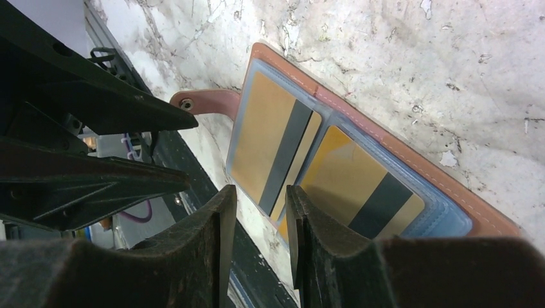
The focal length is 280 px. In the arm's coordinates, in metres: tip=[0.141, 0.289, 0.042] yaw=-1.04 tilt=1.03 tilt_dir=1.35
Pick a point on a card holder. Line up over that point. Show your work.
Card holder: at (307, 144)
Going straight down, the gripper lands at: (292, 181)
Error right in the image ~ 0.013 m
Error up in the image ~ 0.024 m
Image right, in the arm's axes = (cos(yaw), sin(yaw)) = (cos(-1.04), sin(-1.04)) = (0.506, -0.862)
Image up, in the arm's axes = (-sin(yaw), cos(yaw)) = (0.862, 0.506)
Move = error right * image right + error up * image up = 0.013 * (0.506, -0.862) + 0.024 * (0.862, 0.506) = (0.027, 0.001) m
Target = tip + move = (0.141, 0.289) + (0.027, 0.001) = (0.168, 0.290) m
Distance to move = sqrt(0.027**2 + 0.001**2) = 0.027 m
Lined up already (within 0.02 m)? 0.027 >= 0.02, so no
